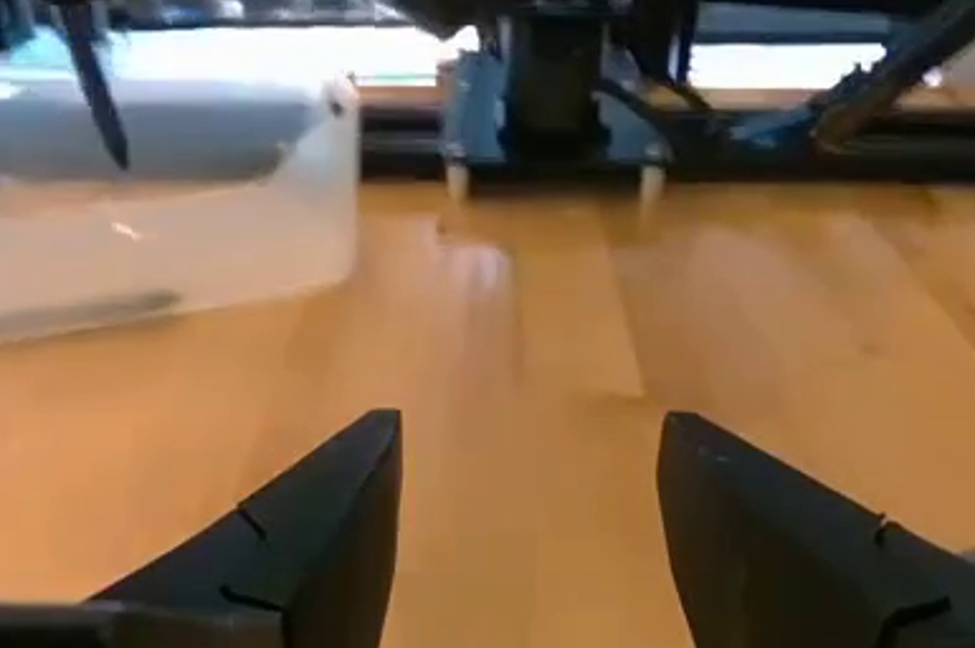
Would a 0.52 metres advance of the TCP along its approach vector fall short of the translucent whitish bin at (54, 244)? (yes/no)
no
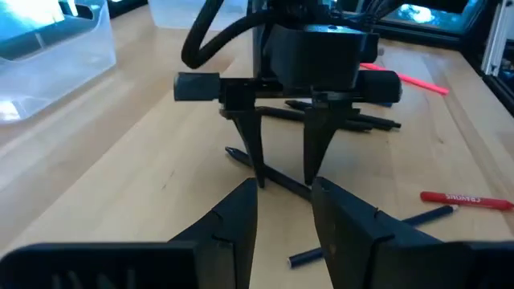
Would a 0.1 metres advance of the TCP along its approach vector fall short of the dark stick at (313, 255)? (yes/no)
no
